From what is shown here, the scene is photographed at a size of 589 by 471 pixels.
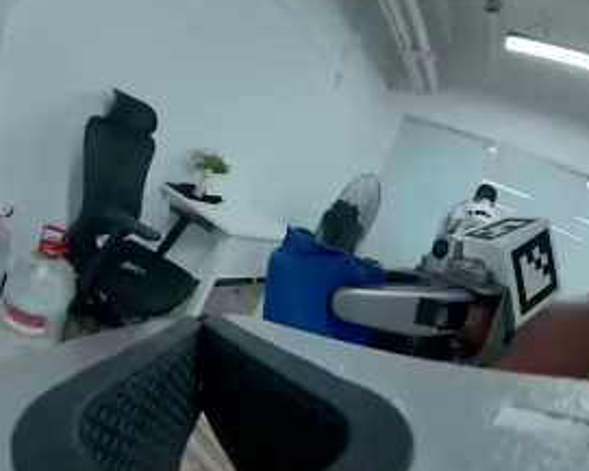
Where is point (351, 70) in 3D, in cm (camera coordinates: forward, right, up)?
(315.2, 64.9, 165.0)

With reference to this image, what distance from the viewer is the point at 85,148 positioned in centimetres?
114.2

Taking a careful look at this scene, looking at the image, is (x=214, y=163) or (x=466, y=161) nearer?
(x=214, y=163)

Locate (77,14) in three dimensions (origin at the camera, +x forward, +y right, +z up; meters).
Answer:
(0.965, -0.897, 0.919)

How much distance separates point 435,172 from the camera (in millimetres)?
3967

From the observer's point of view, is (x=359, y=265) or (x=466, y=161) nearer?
(x=359, y=265)

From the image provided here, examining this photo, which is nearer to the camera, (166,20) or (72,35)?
(72,35)

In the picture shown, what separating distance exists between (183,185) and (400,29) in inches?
100.33

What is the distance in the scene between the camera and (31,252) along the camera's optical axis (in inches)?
39.06

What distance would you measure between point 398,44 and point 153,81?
8.971 ft

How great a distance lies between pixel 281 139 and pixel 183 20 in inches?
52.67

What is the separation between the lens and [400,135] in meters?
4.15

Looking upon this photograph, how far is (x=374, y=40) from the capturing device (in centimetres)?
331.7

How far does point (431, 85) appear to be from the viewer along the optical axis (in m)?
3.82

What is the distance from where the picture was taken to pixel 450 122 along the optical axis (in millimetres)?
3868

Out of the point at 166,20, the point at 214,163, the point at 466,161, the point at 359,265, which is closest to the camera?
the point at 359,265

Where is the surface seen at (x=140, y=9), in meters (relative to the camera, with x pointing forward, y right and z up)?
(1.191, -0.703, 1.069)

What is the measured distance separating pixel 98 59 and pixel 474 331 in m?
1.60

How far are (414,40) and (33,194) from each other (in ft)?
11.67

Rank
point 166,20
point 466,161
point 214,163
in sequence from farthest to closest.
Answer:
1. point 466,161
2. point 214,163
3. point 166,20

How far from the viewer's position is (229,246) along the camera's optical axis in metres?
1.66

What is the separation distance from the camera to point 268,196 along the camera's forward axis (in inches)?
111.27

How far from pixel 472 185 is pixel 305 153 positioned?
2.13 m
